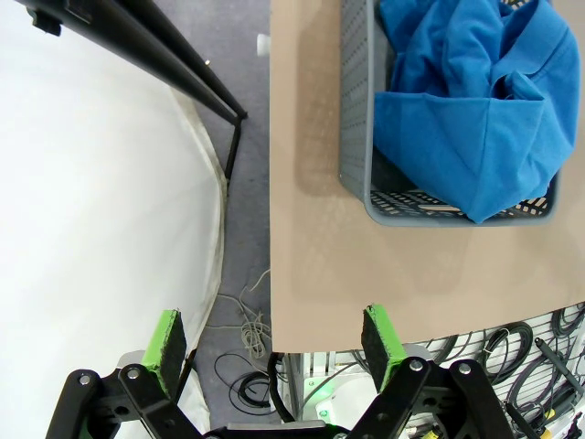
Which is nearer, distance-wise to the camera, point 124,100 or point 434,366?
point 434,366

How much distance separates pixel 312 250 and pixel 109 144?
35.4 centimetres

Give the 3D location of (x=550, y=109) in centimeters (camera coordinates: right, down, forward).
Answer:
(18.7, -8.0, 17.7)

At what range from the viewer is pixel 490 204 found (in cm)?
21.7

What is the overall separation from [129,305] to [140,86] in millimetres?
414

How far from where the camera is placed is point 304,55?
1.084 ft

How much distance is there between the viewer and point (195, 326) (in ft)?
3.571

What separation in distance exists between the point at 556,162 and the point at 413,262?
0.755 feet

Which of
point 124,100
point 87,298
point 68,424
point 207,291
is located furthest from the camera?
point 207,291

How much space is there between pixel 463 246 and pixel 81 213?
1.670 ft

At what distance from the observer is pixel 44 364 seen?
0.280 m

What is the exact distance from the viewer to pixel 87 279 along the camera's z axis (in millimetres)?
388

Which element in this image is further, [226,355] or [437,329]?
[226,355]

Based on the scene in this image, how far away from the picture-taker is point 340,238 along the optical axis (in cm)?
38.0

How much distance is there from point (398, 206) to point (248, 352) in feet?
4.164

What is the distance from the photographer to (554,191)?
0.263 metres

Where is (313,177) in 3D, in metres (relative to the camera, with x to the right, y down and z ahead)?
(0.023, -0.046, 0.361)

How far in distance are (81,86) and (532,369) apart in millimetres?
1150

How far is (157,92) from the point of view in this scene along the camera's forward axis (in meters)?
0.671

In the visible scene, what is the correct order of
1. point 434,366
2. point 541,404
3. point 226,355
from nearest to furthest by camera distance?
1. point 434,366
2. point 541,404
3. point 226,355

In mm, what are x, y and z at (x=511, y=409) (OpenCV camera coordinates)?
(561, 483, 613)

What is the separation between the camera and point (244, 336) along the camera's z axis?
1.352 m

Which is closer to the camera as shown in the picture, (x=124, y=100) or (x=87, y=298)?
(x=87, y=298)
